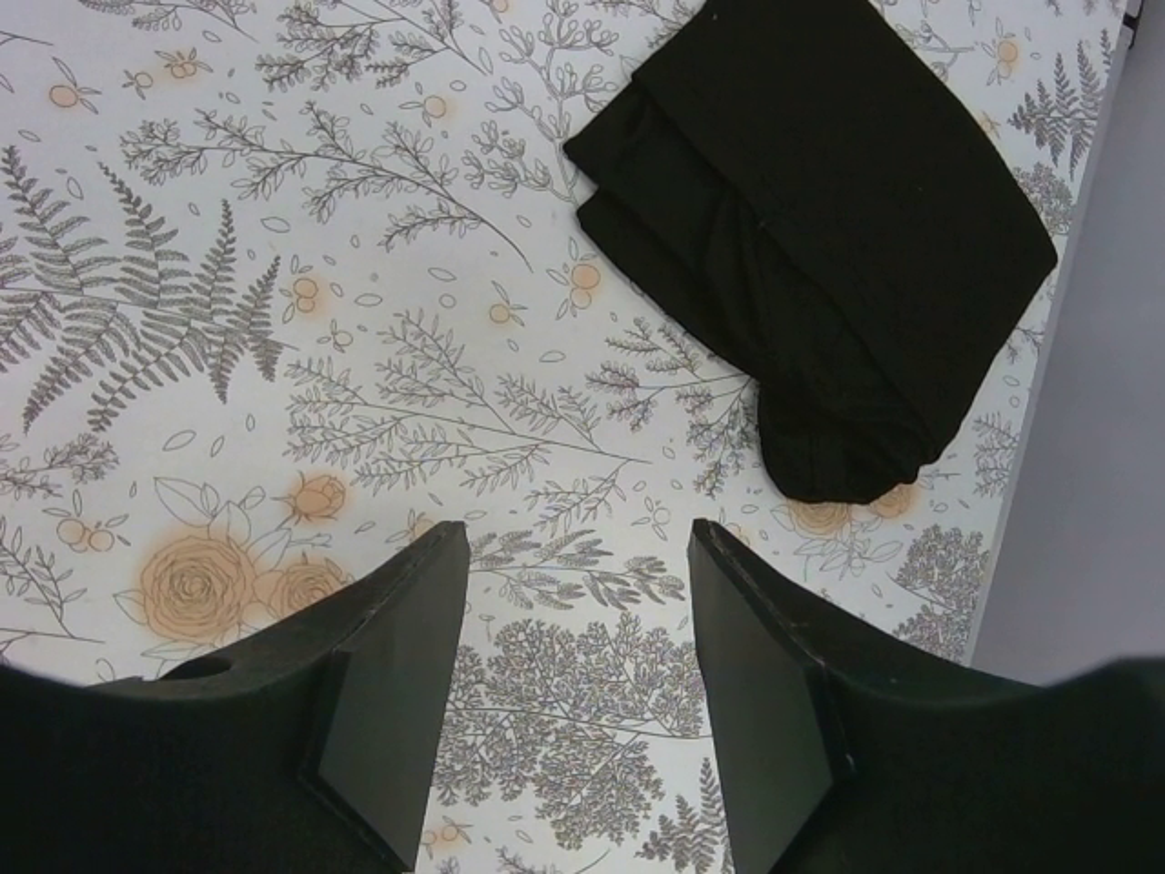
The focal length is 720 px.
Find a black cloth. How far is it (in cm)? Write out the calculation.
Position in the image: (810, 204)
Edges: (675, 36), (962, 417)
Size in pixels = sqrt((962 - 675)**2 + (417 - 36)**2) = 477 px
True size ~ 22.2 cm
Depth = focal length * true size / size in pixels = 720 * 22.2 / 477 = 33.5 cm
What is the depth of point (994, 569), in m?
0.397
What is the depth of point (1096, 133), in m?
0.403
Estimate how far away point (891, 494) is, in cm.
36.3
